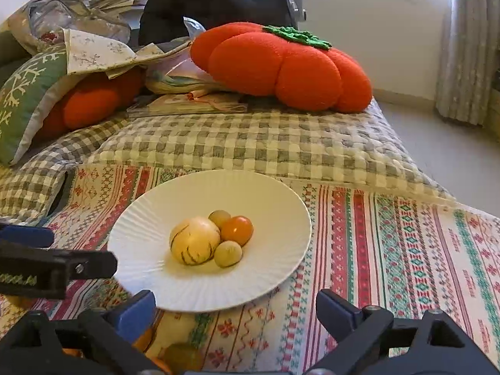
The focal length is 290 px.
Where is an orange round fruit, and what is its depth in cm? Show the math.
Pixel: (236, 230)
Opposite edges: (222, 225), (252, 234)
Apparent span = √((252 - 222)² + (234 - 225)²) = 31 px
Actual span ≈ 3.3 cm
Distance = focal length · actual span / apparent span = 290 · 3.3 / 31 = 30.9 cm
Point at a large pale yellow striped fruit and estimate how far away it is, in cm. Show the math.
Pixel: (196, 238)
Opposite edges: (170, 246), (220, 235)
Apparent span = √((220 - 170)² + (246 - 235)²) = 51 px
Actual span ≈ 5.3 cm
Distance = focal length · actual span / apparent span = 290 · 5.3 / 51 = 30.1 cm
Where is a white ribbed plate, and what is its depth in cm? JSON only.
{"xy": [277, 212], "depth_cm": 31.5}
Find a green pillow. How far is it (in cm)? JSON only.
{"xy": [26, 98], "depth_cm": 40.7}
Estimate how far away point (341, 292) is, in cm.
26.8
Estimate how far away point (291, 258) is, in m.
0.253
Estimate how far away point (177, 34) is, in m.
0.903
